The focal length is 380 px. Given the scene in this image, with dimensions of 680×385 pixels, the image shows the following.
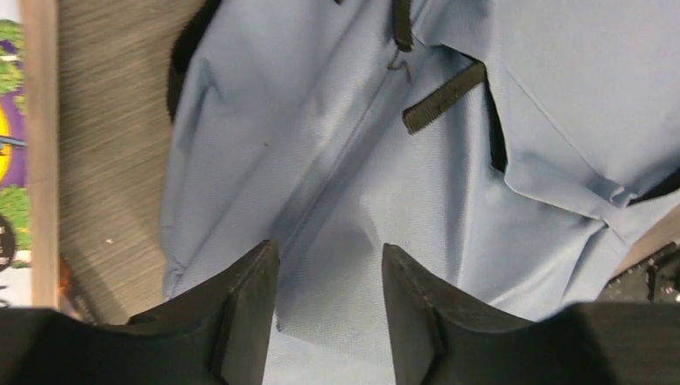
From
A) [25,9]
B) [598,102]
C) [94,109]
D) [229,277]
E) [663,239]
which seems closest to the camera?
[229,277]

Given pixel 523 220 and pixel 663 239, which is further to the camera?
pixel 663 239

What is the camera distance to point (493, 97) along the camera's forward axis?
0.561ft

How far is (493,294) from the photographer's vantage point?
8.75 inches

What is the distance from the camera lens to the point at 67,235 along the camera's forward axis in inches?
8.04

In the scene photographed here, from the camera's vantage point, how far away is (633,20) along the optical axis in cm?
22.8

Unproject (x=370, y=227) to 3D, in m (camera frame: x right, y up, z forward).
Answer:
(0.013, -0.015, 0.160)

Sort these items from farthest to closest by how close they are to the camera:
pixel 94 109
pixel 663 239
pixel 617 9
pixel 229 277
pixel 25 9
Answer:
1. pixel 663 239
2. pixel 617 9
3. pixel 94 109
4. pixel 25 9
5. pixel 229 277

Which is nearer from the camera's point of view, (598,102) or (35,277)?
(35,277)

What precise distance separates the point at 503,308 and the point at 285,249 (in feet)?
0.482

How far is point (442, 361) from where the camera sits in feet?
0.205

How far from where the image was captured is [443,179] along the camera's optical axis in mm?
170

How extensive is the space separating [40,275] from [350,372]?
15.7 cm

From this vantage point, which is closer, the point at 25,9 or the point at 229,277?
the point at 229,277

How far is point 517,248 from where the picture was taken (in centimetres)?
23.4

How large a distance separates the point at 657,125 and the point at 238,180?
29.4 centimetres

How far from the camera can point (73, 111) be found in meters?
0.186

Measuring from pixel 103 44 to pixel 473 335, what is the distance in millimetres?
208

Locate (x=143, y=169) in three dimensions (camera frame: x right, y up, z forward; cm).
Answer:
(-11.0, 1.3, 20.7)

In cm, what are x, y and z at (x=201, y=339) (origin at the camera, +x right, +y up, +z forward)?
(-2.3, -2.4, 6.1)

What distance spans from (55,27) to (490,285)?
25.8 centimetres

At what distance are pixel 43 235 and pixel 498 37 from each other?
0.215 meters

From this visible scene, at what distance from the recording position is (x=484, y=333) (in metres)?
0.046
